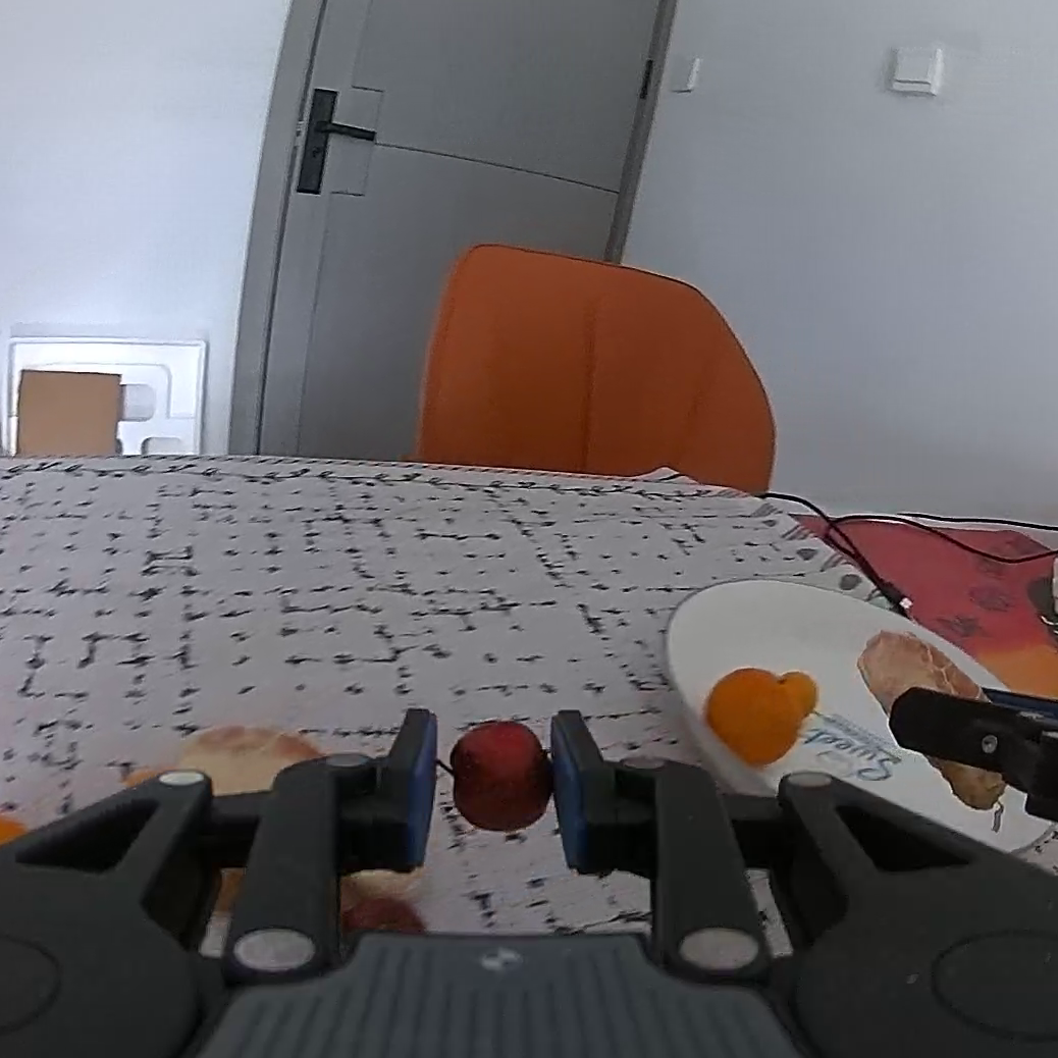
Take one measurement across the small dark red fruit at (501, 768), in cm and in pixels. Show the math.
Real span ≈ 2.0 cm
Endpoints: (501, 722), (501, 831)
Apparent span = 831 − 722 = 109 px
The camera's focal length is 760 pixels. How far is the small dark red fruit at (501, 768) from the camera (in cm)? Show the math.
Distance = focal length × real span / apparent span = 760 × 2.0 / 109 = 13.9 cm
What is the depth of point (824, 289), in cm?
116.0
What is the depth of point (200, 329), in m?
1.533
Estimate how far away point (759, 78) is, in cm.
125.3
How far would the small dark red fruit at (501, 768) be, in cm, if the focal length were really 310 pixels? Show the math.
Distance = focal length × real span / apparent span = 310 × 2.0 / 109 = 5.7 cm
